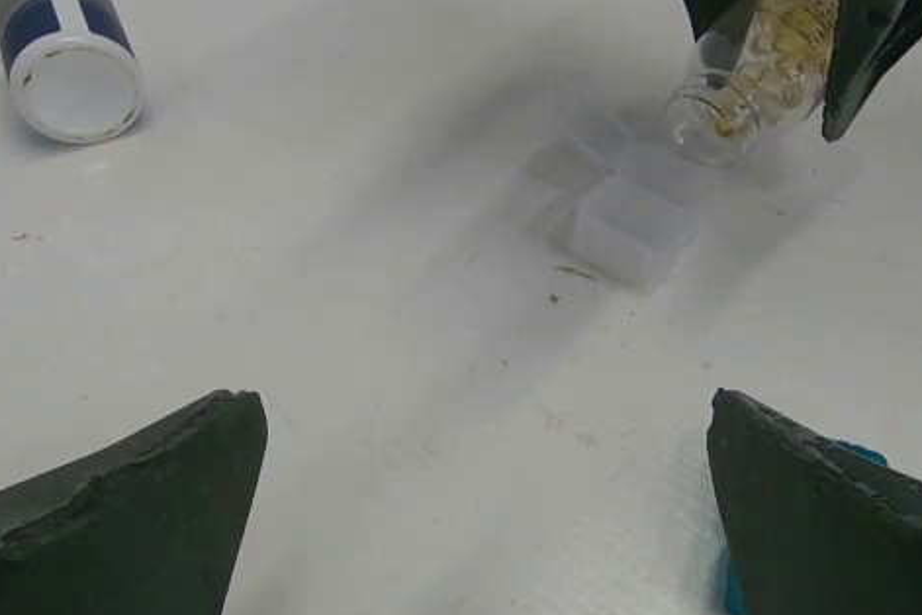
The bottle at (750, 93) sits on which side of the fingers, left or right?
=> Right, judging by the image.
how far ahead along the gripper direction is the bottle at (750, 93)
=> Roughly 15.9 centimeters.
